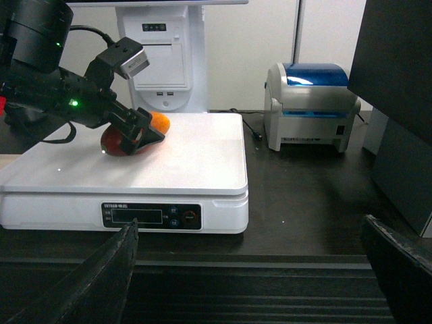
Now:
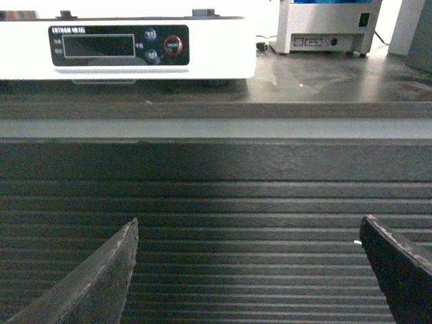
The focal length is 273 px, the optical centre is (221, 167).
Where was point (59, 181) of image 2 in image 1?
hidden
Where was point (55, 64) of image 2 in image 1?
[105, 226]
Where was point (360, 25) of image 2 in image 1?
[337, 133]
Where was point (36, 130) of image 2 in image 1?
hidden
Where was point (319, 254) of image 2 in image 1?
out of view
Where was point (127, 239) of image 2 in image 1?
on the gripper
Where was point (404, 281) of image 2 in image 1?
on the gripper
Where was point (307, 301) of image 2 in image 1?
out of view
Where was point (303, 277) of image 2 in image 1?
out of view
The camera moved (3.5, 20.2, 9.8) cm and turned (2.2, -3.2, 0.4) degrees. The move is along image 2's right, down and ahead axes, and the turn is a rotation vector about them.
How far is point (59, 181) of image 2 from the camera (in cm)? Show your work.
In image 1: hidden, so can't triangulate
Depth by eye ≈ 31.3 cm
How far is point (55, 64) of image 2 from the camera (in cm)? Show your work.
In image 1: (105, 226)
Lens distortion: small
Without the rotation = (105, 226) rotated by (-2.2, 3.2, -0.4) degrees = (122, 236)
Shift in y = 236 - 64 = 172 px
Pixels from centre = 236 - 167 = 69 px
Depth = (focal length · move down - pixels from centre · move ahead) / shift = (273 · 20.2 - 69 · 9.8) / 172 = (5514.6 - 676.2) / 172 = 4838.4 / 172 = 28.1 cm
